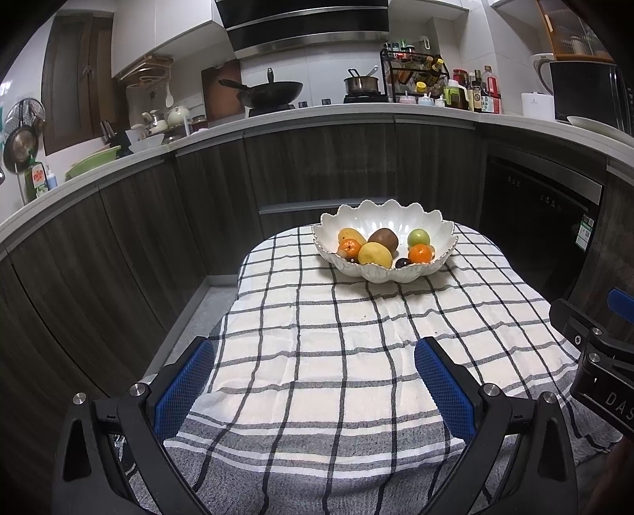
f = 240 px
Depth to pixel 323,200, please.
Answer: about 98.4 cm
Tell me the distance between the camera and pixel 328,86.
Answer: about 114.0 cm
I want to know how far pixel 188,213 is from pixel 426,214.
Answer: about 103.9 cm
Is pixel 503,360 located more distant from the camera compared to pixel 426,214? (yes/no)
Answer: no
Work out which of pixel 376,387 and pixel 188,213 is closer to the camera.
Answer: pixel 376,387
Range to pixel 304,303?
Answer: about 39.9 cm
What distance separates pixel 323,200 from pixel 328,86?
Answer: about 80.4 cm
How far apart are pixel 503,360 and pixel 376,387 in real space, point to point?
Answer: about 18.3 cm
